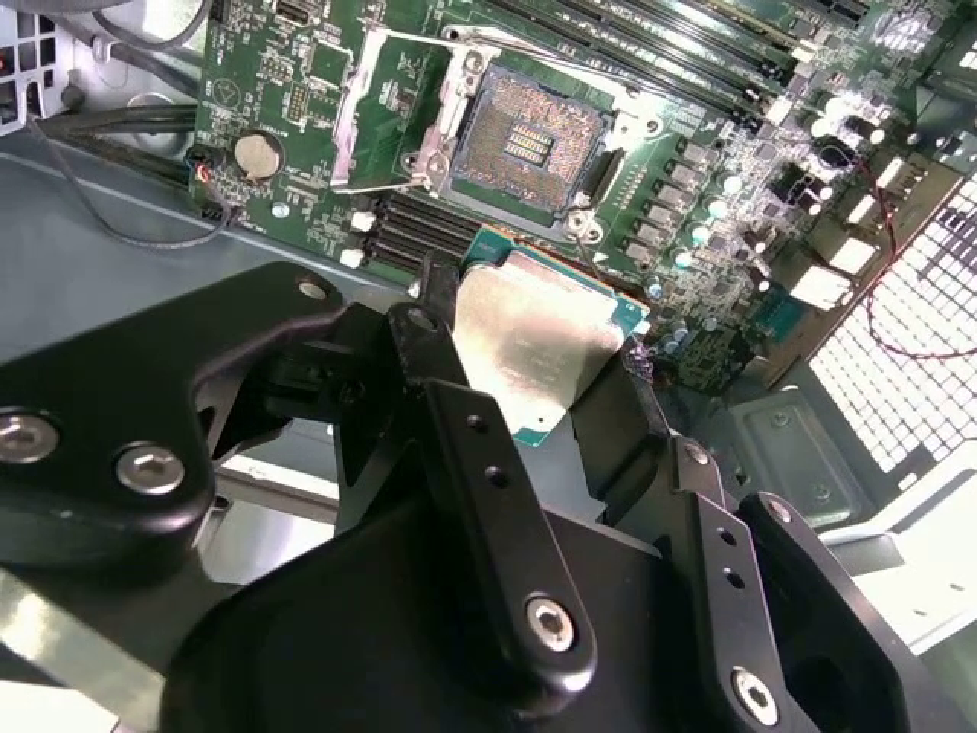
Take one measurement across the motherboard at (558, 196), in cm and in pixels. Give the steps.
True size ~ 31.4 cm
Edge pixels: (225, 196), (906, 196)
Size in the image = 906 - 225 = 681 px
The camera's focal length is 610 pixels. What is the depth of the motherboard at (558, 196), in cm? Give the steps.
Depth = focal length * true size / size in the image = 610 * 31.4 / 681 = 28.1 cm
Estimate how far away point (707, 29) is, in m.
0.24
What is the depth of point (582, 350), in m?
0.15
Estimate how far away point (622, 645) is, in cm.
7.4
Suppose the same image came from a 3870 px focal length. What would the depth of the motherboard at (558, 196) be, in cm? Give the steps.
Depth = focal length * true size / size in the image = 3870 * 31.4 / 681 = 178.4 cm
